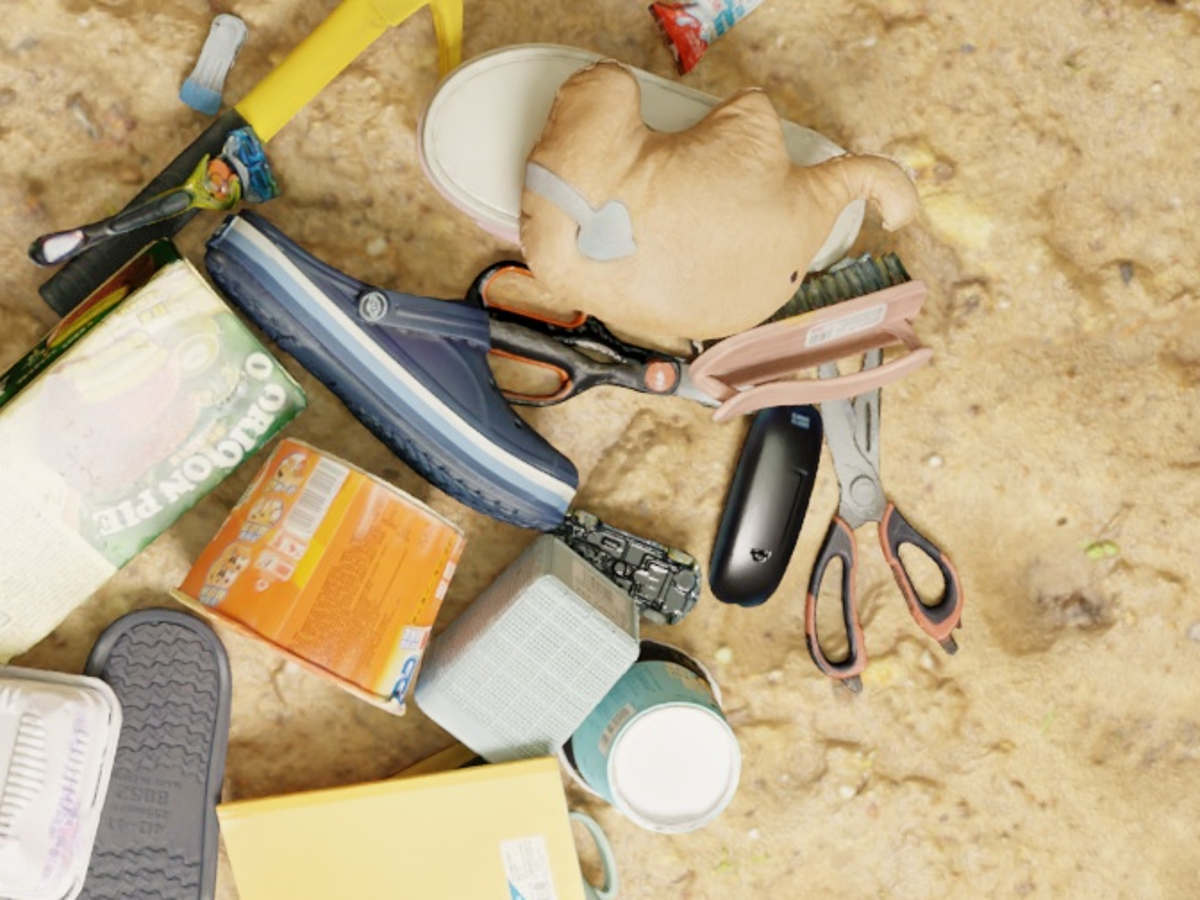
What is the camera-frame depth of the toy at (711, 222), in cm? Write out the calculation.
Edges: (530, 148), (908, 225)
Real size across the view: about 21.3 cm
Size in pixels = sqrt((908 - 530)^2 + (225 - 148)^2) = 386 px
Focal length: about 1640 px
Distance = focal length * real size / size in pixels = 1640 * 21.3 / 386 = 90.5 cm
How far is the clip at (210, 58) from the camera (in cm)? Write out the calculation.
Edges: (230, 13), (195, 110)
Real size across the view: about 5.9 cm
Size in pixels = sqrt((230 - 195)^2 + (110 - 13)^2) = 103 px
Distance = focal length * real size / size in pixels = 1640 * 5.9 / 103 = 93.9 cm
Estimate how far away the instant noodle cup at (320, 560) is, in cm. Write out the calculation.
Edges: (200, 552), (419, 670)
Real size across the view: about 14.2 cm
Size in pixels = sqrt((419 - 200)^2 + (670 - 552)^2) = 249 px
Distance = focal length * real size / size in pixels = 1640 * 14.2 / 249 = 93.5 cm
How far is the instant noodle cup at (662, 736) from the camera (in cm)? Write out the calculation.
Edges: (698, 662), (597, 797)
Real size across the view: about 10.3 cm
Size in pixels = sqrt((698 - 597)^2 + (797 - 662)^2) = 169 px
Distance = focal length * real size / size in pixels = 1640 * 10.3 / 169 = 100.0 cm
